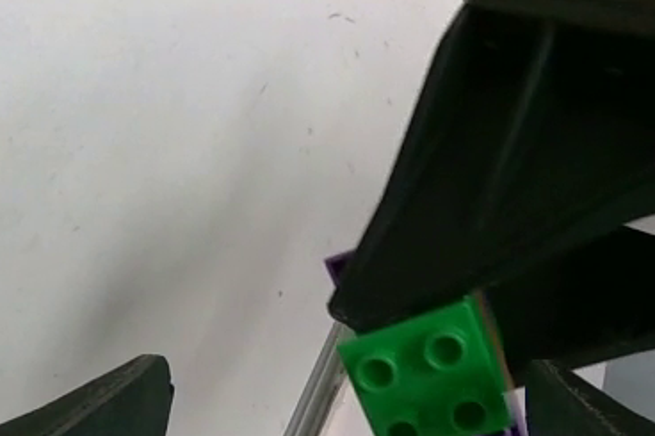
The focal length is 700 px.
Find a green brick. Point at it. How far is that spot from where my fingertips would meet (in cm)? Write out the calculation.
Where the fingertips would meet: pixel (344, 374), depth ≈ 14.9 cm
Green brick: pixel (428, 378), depth ≈ 15.7 cm
Ahead = object depth - fingertip depth = 15.7 - 14.9 = 0.8 cm
Right of the fingertips ≈ 1.8 cm
Down from the fingertips ≈ 0.2 cm
Distance = sqrt(ahead^2 + right^2 + down^2) = sqrt(0.8^2 + 1.8^2 + 0.2^2) = 2.0 cm
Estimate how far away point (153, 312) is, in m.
0.380
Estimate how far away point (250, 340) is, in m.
0.443
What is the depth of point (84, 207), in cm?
34.7
